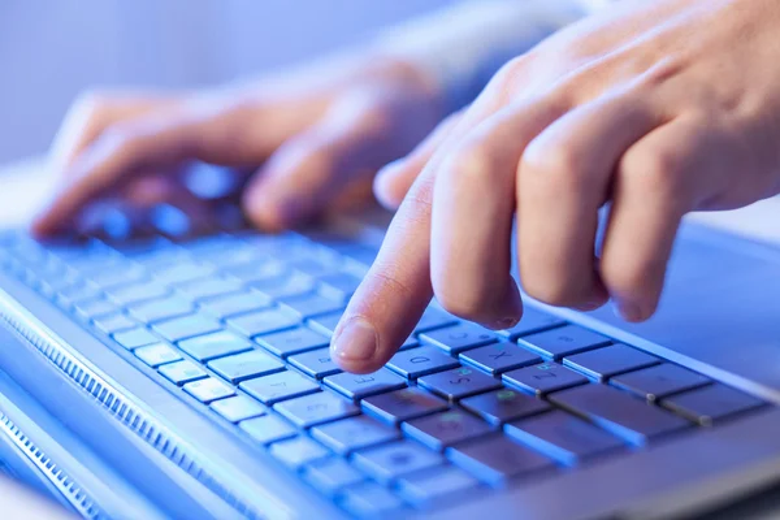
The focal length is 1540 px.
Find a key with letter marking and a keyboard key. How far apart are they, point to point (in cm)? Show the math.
Key with letter marking: pixel (446, 428), depth ≈ 33.9 cm
Keyboard key: pixel (619, 412), depth ≈ 33.9 cm
Offset in the image plane ≈ 3.8 cm
Depth offset = 33.9 − 33.9 = 0.0 cm
Distance = √(offset in the image plane² + depth offset²) = √(3.8² + 0.0²) = 3.8 cm
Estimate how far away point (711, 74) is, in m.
0.381
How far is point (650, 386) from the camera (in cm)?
35.4
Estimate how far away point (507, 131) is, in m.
0.364
